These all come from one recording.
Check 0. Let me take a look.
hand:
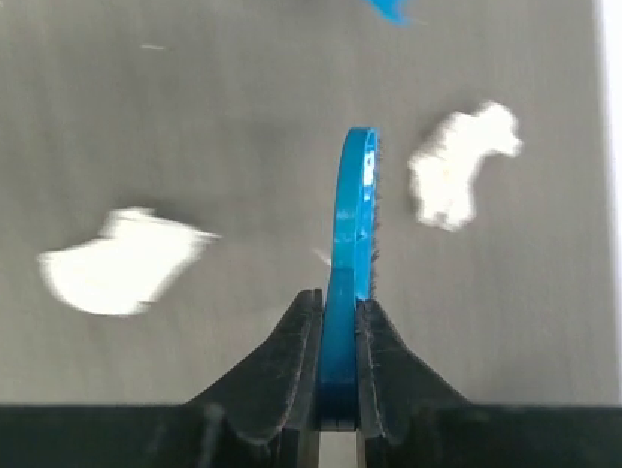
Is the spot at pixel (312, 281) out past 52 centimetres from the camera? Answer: No.
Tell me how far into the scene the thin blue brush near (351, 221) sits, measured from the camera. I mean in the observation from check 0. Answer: Depth: 16.1 centimetres.
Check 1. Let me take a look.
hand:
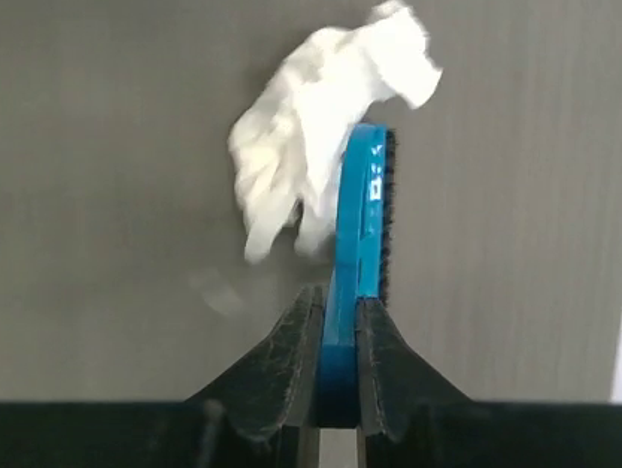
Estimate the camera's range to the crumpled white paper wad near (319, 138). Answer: Depth: 20.5 centimetres.
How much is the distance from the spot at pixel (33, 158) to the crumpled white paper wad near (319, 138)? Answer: Best guess: 8.9 centimetres.
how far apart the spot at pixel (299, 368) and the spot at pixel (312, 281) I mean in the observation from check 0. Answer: They're about 27.8 centimetres apart.
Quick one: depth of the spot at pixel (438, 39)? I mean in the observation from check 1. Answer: It's 25.3 centimetres away.
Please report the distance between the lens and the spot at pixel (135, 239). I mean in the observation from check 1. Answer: It's 19.1 centimetres away.
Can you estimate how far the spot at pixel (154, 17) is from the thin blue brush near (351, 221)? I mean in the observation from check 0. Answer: Approximately 20.4 centimetres.
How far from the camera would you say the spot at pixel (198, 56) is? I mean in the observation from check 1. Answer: 19.2 centimetres, roughly.
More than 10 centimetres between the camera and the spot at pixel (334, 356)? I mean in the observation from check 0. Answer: Yes.
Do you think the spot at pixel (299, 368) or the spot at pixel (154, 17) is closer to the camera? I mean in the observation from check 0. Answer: Should be the spot at pixel (299, 368).
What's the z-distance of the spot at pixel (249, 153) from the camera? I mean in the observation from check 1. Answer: Somewhere near 20.7 centimetres.
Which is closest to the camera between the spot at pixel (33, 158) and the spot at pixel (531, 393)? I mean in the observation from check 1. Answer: The spot at pixel (33, 158) is nearer.
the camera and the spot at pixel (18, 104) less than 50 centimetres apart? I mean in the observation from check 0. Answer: Yes.
